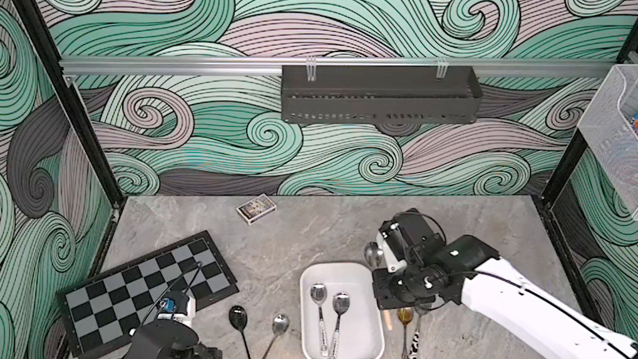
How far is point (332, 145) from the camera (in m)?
1.160
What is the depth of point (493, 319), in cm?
55.3
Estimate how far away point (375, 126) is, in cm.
112.8
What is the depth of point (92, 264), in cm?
115.5
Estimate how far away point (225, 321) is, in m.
0.997
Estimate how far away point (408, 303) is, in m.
0.745
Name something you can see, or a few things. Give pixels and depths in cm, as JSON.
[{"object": "steel spoon plain handle", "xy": [280, 323], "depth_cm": 97.3}, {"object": "small card box", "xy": [254, 209], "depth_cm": 119.1}]
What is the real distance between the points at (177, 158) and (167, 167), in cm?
5.0
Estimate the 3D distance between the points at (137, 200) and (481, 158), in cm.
92.3
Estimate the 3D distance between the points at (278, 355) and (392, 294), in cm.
32.5
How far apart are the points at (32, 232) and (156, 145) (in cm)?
36.9
